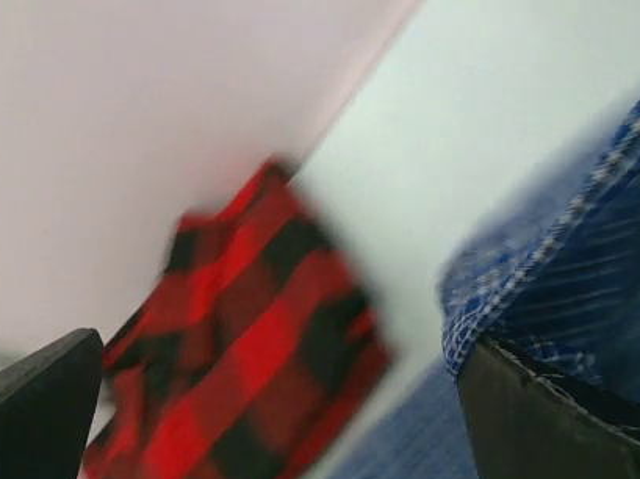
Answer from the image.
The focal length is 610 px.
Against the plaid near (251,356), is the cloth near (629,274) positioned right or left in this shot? right
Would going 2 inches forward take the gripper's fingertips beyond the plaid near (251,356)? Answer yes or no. No
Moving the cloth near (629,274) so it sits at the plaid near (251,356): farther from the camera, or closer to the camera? farther
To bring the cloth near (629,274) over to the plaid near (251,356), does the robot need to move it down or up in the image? down
